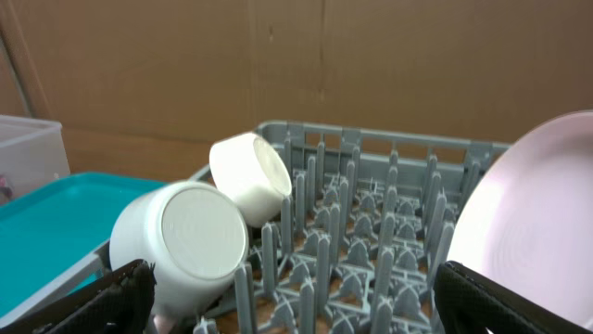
Left or right of the gripper: the white bowl located at column 190, row 236? left
Give the depth of the white bowl located at column 190, row 236 relative to the camera. In inches, please. Number only. 9.6
